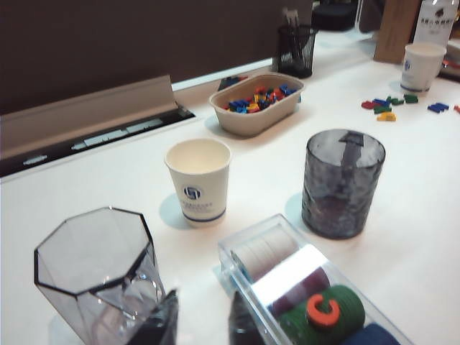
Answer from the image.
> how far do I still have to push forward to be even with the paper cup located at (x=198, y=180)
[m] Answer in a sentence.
Along the gripper's pointing direction, the paper cup located at (x=198, y=180) lies ahead of the fingertips by 0.219 m.
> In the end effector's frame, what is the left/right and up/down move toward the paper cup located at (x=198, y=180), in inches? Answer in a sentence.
In the gripper frame, pointing the fingers straight at the paper cup located at (x=198, y=180) calls for a shift of 1.2 in to the left and 3.4 in down.
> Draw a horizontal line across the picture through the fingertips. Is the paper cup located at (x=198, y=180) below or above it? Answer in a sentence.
In the picture, the paper cup located at (x=198, y=180) is above the fingertips.
